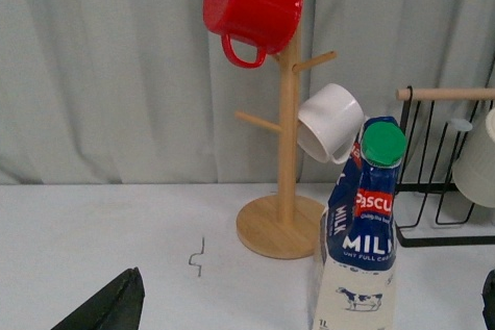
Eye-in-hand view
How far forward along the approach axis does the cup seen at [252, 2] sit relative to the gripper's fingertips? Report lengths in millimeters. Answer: 308 millimeters
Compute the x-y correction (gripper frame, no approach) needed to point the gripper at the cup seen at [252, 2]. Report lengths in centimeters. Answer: 2.1 centimeters left, then 2.8 centimeters up
